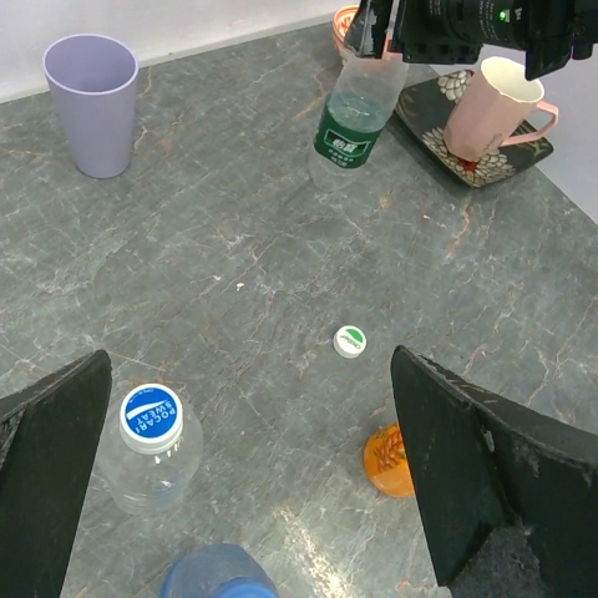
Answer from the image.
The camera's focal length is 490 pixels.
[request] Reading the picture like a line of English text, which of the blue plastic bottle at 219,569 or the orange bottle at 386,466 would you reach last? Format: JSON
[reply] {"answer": "the orange bottle"}
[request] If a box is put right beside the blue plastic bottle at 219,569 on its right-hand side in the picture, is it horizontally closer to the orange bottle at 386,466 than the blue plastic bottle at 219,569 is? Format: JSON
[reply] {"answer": "yes"}
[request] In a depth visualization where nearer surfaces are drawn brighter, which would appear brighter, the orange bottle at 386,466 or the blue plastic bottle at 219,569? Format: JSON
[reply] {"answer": "the blue plastic bottle"}
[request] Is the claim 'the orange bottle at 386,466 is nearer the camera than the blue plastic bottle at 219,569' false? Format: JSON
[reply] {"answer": "yes"}
